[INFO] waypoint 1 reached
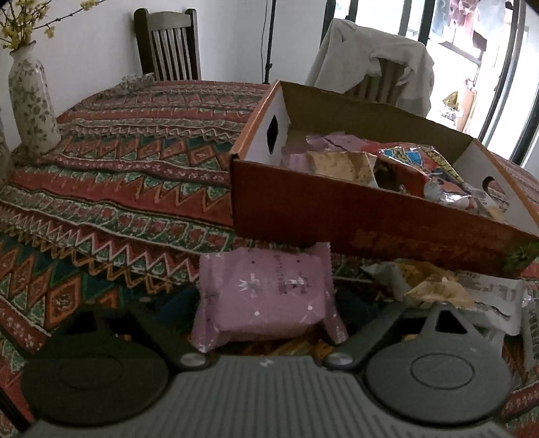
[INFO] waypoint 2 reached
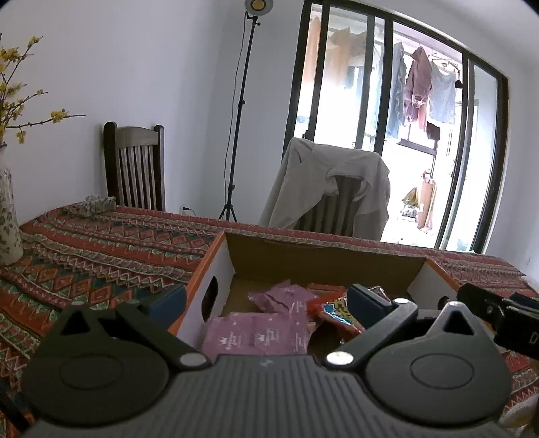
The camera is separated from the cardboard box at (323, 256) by 35.1 centimetres.
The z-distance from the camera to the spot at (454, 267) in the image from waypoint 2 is 49.0 centimetres.
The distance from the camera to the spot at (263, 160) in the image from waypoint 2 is 180.5 centimetres.
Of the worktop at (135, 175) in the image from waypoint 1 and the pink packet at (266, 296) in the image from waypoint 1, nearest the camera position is the pink packet.
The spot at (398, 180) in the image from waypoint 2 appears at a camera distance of 338.4 centimetres.
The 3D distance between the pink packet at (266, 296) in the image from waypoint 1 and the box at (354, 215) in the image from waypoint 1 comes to 7.6 centimetres.
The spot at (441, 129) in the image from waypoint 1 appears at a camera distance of 29.4 centimetres.
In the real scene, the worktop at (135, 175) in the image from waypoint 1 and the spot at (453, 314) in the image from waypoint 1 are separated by 28.4 centimetres, point to point.
